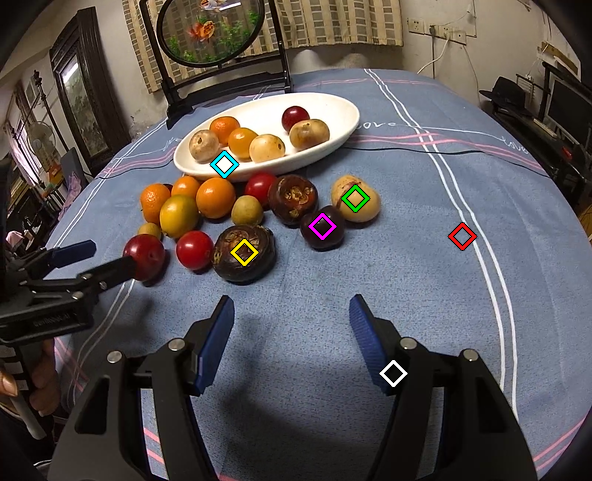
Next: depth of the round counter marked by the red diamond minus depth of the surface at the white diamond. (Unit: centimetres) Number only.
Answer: 7.9
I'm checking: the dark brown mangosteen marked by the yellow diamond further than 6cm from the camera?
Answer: yes
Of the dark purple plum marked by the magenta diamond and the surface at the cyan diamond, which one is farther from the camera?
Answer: surface at the cyan diamond
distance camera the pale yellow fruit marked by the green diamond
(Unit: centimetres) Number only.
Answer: 15.3
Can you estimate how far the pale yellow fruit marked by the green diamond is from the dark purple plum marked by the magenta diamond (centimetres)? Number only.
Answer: 3.1
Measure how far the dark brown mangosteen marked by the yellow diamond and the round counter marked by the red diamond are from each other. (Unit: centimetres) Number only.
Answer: 16.5
